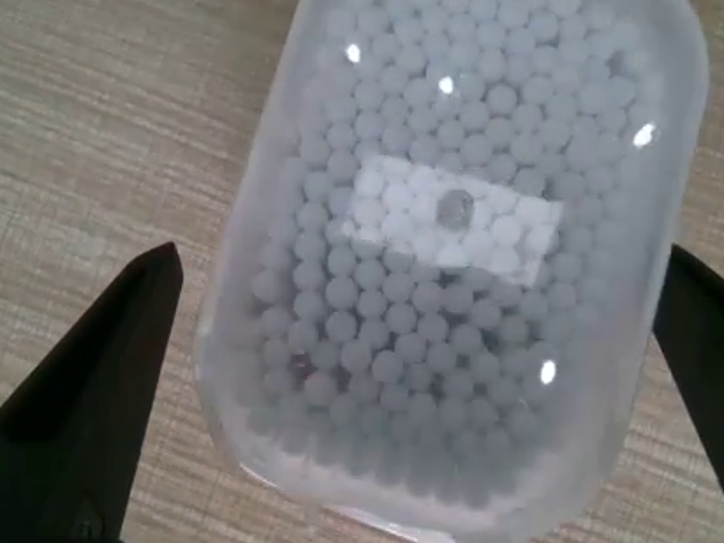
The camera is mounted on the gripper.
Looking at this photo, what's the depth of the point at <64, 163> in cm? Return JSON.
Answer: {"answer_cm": 18.0}
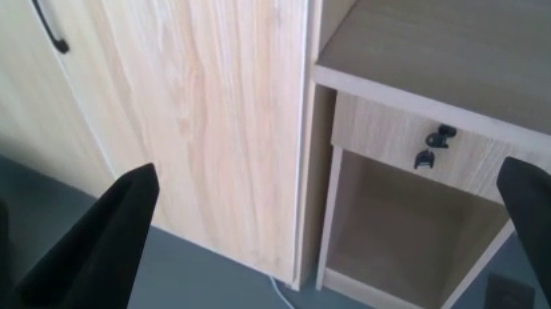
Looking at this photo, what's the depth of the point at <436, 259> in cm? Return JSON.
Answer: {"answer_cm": 96.7}
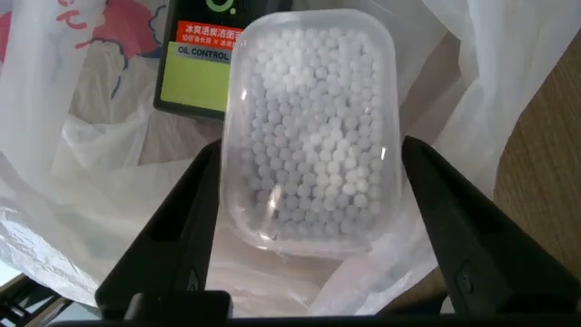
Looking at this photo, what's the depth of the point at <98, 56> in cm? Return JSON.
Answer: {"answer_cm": 20.5}
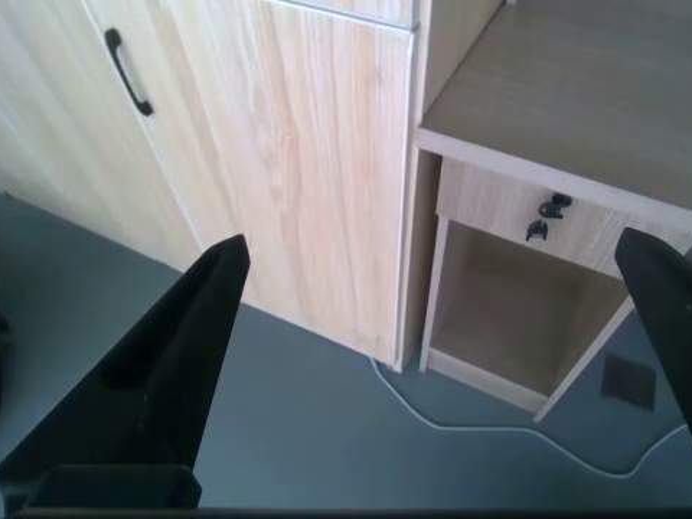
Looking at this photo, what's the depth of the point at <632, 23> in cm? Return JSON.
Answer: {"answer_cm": 64.5}
